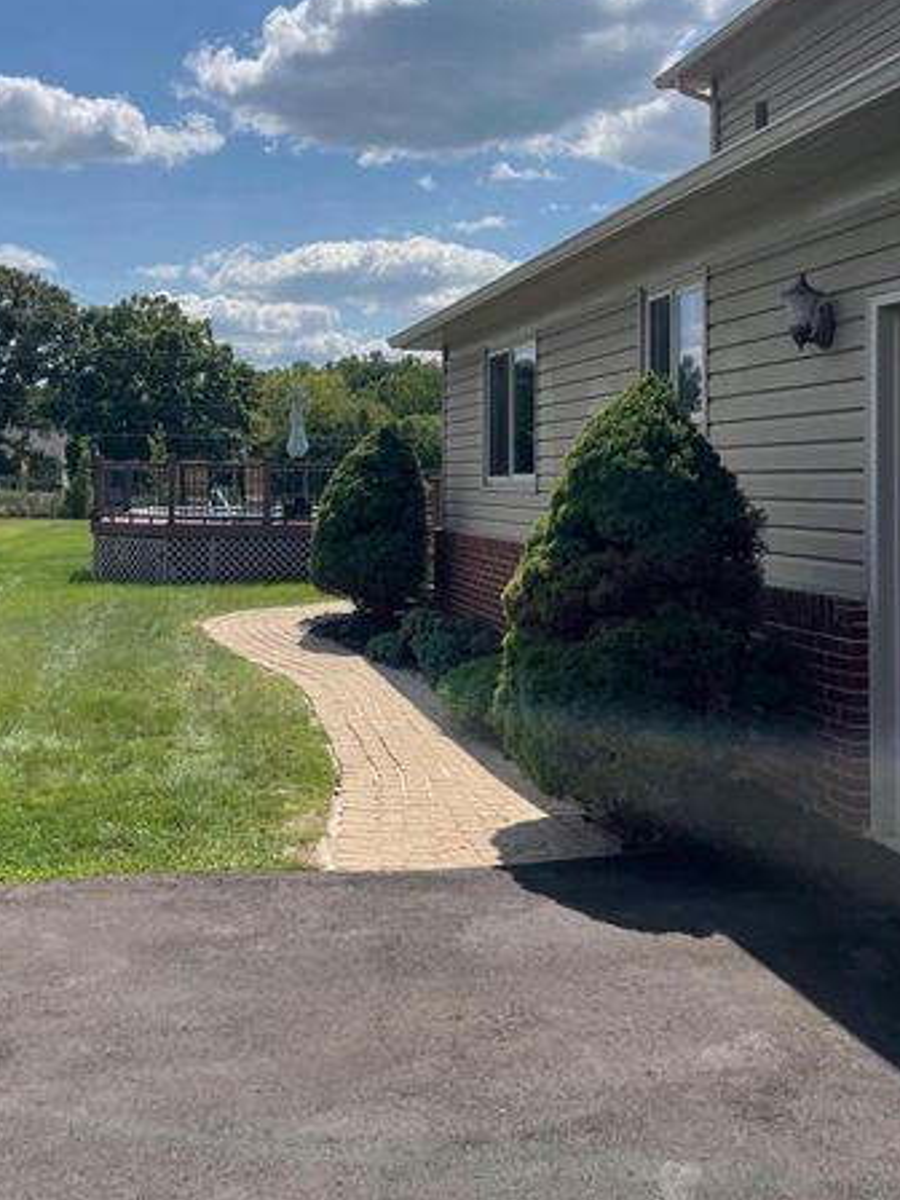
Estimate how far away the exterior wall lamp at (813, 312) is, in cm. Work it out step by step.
Opposite edges: (805, 275), (816, 350)
Real size ≈ 35.0 cm
Apparent size = √((816 - 805)² + (350 - 275)²) = 76 px
Focal length ≈ 1230 px
Depth = focal length × real size / apparent size = 1230 × 35.0 / 76 = 566.4 cm
